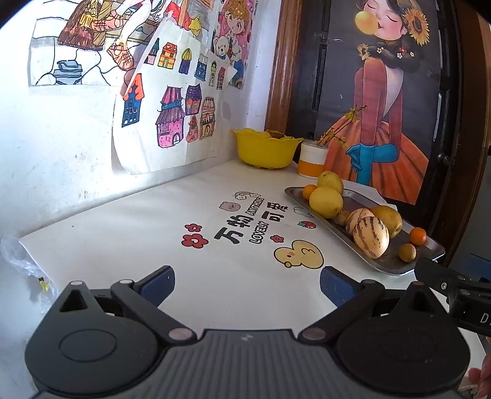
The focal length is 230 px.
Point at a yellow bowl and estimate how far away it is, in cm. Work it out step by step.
Location: (258, 150)
Opposite edges: (237, 145), (293, 155)
Size in pixels = √((293 − 237)² + (155 − 145)²) = 57 px
Physical size ≈ 16.4 cm
Depth = focal length × physical size ÷ size in pixels = 230 × 16.4 ÷ 57 = 66.2 cm
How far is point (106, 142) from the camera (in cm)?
25.1
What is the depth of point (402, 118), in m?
0.79
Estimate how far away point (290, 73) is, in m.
0.67
